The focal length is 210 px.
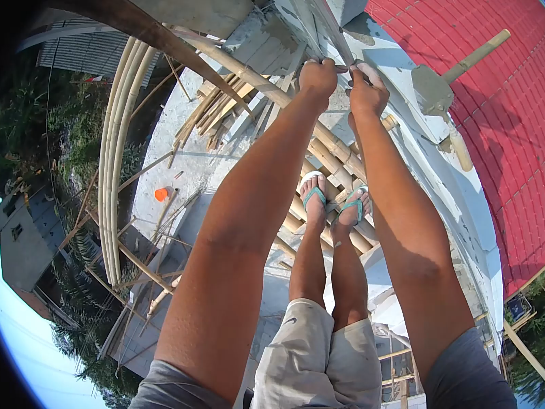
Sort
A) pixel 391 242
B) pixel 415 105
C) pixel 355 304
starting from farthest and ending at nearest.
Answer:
pixel 355 304 → pixel 415 105 → pixel 391 242

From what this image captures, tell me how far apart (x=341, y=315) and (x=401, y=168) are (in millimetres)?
417

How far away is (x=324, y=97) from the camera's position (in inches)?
11.86

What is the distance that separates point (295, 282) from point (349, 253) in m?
0.24

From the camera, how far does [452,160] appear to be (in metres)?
0.36

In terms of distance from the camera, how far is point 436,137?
345 mm

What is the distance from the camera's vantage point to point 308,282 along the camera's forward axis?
0.55 metres

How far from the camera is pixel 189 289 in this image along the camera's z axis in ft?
0.52

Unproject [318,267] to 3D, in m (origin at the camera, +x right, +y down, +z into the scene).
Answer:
(0.143, 0.198, 0.627)

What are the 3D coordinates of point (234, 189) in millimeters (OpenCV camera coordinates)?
(-39, -15, 212)

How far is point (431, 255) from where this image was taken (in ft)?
0.64

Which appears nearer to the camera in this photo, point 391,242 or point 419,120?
point 391,242

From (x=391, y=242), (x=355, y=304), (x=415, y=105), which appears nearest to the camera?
(x=391, y=242)

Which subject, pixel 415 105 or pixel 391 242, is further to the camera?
pixel 415 105

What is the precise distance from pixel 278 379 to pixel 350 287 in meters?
0.34

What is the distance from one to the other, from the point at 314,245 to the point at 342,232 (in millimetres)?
163

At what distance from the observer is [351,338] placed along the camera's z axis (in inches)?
16.34

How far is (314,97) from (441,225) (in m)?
0.26

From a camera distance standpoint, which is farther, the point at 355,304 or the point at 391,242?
the point at 355,304

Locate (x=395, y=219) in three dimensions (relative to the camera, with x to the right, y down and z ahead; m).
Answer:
(0.159, 0.019, 0.239)

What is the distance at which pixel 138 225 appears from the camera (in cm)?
365.1

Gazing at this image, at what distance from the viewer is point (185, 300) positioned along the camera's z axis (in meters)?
0.15

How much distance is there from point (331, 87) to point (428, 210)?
0.25m
